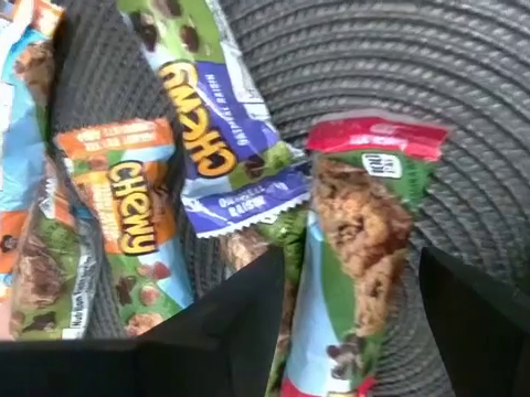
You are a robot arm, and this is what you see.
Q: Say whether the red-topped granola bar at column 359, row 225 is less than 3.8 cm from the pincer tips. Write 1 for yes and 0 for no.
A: 1
